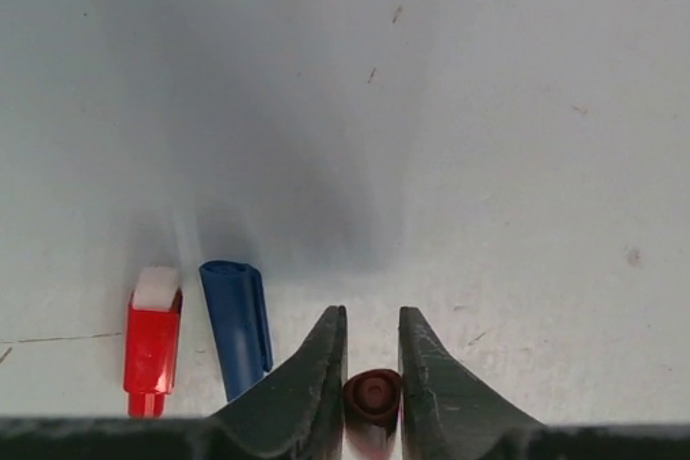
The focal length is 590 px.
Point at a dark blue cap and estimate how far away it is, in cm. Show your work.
Position in the image: (232, 281)
Opposite edges: (213, 332), (266, 320)
Size in pixels = sqrt((266 - 213)^2 + (332 - 320)^2) = 54 px
True size: about 1.3 cm
Depth = focal length * true size / size in pixels = 590 * 1.3 / 54 = 14.2 cm
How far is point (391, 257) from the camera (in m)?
0.162
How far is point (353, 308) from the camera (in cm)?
16.5
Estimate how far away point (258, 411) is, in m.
0.082
